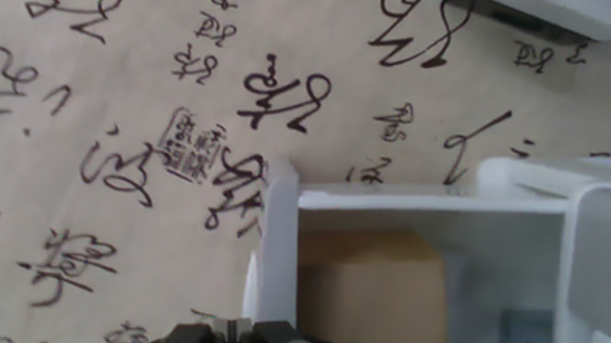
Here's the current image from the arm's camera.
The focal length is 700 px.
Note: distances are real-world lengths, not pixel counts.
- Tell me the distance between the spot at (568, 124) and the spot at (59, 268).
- 24.2 centimetres
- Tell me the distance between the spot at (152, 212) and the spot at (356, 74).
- 11.2 centimetres
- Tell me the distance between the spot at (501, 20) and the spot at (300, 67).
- 9.1 centimetres
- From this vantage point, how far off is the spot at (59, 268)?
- 31.4 centimetres
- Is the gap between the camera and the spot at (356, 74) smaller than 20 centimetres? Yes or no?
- no
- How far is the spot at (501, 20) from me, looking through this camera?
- 31.7 centimetres
